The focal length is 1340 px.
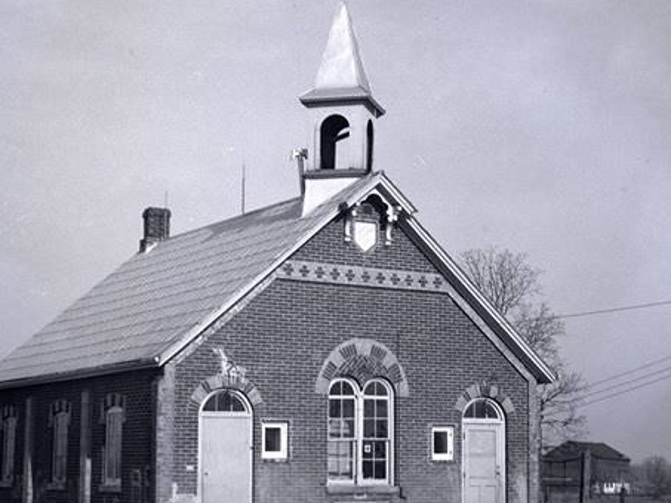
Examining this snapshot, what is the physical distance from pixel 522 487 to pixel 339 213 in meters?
7.49

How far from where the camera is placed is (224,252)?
3098 cm

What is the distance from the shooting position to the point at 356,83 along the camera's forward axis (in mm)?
30071

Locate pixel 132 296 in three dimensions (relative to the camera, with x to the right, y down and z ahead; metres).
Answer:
(-4.95, 1.10, 32.87)

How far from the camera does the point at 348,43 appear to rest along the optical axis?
1214 inches

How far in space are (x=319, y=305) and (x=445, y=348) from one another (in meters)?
3.32

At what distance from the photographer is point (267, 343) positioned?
27.1 metres

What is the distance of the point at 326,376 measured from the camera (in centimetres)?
2769

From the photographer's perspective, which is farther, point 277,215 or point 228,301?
point 277,215

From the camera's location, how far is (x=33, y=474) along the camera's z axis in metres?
31.9

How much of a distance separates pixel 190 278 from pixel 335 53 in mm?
6124

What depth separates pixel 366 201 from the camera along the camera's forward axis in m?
28.8

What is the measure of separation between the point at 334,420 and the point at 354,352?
1487 mm

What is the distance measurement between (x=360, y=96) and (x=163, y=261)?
7.77 metres

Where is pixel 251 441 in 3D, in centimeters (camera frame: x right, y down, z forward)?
(-167, 376, 2659)

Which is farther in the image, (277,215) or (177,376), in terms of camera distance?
(277,215)

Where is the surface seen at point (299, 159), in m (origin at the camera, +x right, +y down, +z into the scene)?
(-0.82, -2.13, 30.99)

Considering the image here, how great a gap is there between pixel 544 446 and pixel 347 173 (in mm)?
24488

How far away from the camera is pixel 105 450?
28.3 meters

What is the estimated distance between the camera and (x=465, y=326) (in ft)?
98.1
